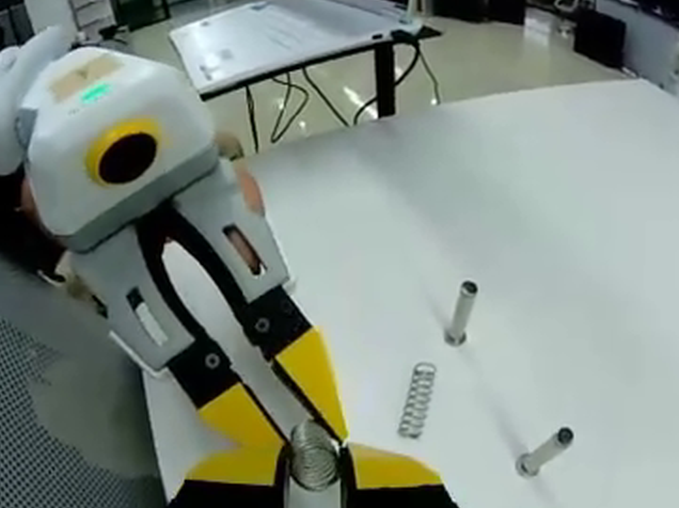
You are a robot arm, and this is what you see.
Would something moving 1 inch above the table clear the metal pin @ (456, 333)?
no
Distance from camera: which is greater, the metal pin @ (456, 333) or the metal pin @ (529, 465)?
the metal pin @ (456, 333)
